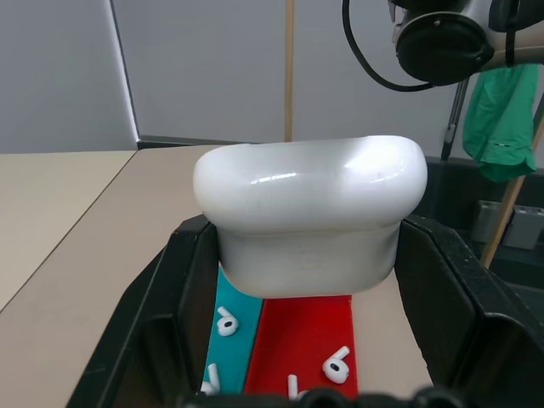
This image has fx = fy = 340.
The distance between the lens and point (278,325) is 0.255m.
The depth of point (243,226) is 0.078m.
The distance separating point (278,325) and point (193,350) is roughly 0.200m.
